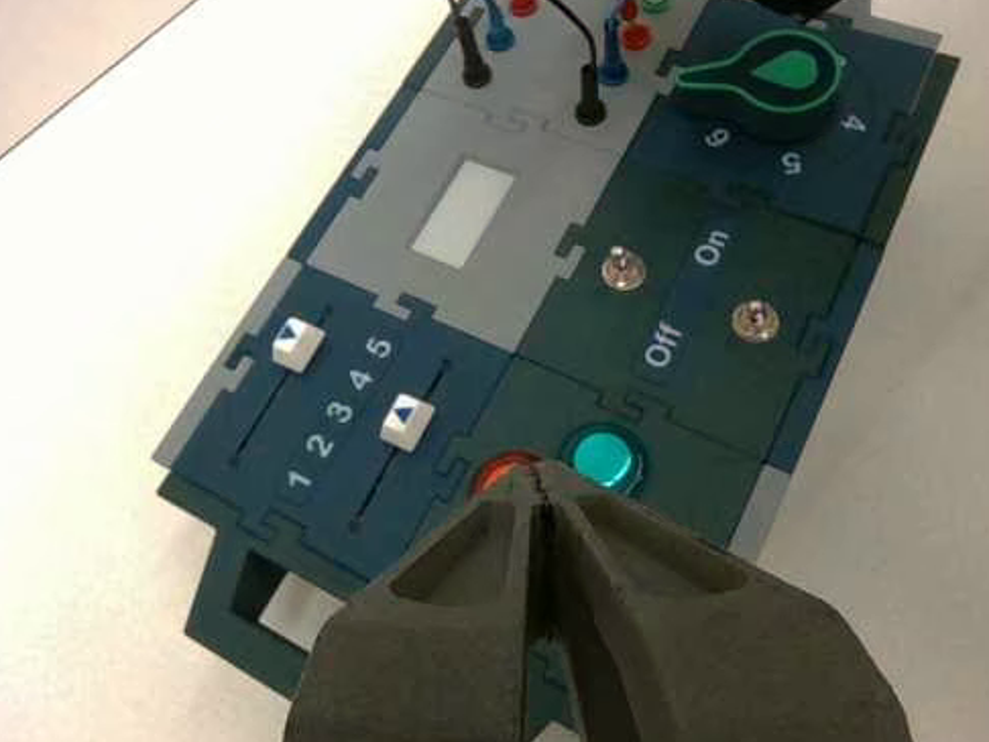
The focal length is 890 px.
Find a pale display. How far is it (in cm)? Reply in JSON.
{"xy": [462, 212], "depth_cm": 37.2}
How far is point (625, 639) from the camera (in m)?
0.085
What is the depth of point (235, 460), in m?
0.339
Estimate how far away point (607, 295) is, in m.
0.346
